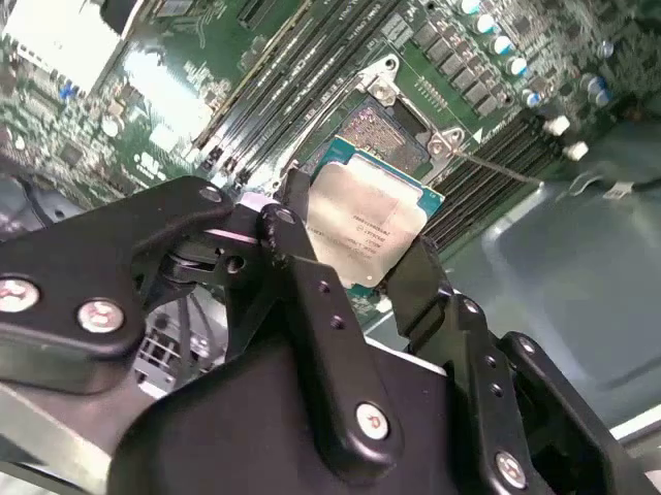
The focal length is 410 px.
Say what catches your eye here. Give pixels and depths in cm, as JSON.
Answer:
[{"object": "cpu", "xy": [366, 233], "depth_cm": 14.6}]

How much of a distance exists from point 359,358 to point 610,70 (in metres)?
0.239

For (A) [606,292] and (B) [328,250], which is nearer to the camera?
(B) [328,250]

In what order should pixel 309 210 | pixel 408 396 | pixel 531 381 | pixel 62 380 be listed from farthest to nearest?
pixel 309 210 > pixel 531 381 > pixel 408 396 > pixel 62 380

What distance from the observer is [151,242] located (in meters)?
0.080

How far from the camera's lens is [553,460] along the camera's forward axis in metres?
0.092

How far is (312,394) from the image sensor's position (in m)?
0.066

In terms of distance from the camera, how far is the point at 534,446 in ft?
0.319

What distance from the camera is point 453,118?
0.762ft

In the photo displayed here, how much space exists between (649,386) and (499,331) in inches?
2.79

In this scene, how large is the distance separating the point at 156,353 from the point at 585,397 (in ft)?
0.926

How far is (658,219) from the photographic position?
188mm

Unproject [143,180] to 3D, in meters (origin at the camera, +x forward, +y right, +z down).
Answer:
(0.250, -0.114, -0.040)

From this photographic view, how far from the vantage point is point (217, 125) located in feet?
0.761

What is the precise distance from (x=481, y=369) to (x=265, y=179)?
0.618 feet

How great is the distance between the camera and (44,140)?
0.777ft

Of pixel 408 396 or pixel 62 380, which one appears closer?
pixel 62 380

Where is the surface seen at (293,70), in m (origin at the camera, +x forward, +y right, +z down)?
(0.217, -0.019, -0.093)
